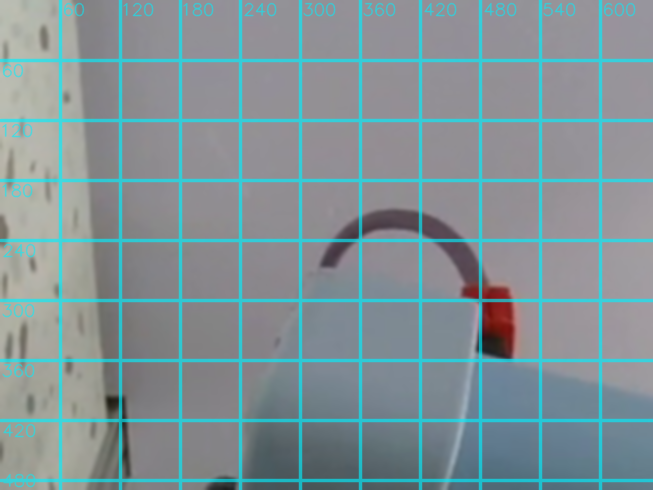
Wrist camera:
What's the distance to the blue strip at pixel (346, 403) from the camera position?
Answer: 0.131 meters
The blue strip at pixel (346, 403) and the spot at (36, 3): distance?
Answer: 0.471 meters
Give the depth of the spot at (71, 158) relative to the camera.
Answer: 0.629 meters
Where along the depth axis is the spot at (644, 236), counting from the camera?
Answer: 0.728 meters
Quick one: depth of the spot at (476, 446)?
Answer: 0.142 meters
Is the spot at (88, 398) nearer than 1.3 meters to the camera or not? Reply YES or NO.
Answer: YES
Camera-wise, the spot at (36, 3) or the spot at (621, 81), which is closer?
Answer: the spot at (36, 3)
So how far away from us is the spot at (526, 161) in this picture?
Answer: 0.715 meters
